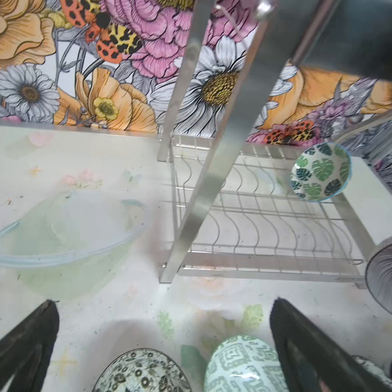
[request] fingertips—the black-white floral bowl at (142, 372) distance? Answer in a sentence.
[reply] The fingertips are 24.7 centimetres from the black-white floral bowl at (142, 372).
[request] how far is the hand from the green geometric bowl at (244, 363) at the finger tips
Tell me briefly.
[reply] About 29.1 centimetres straight-line.
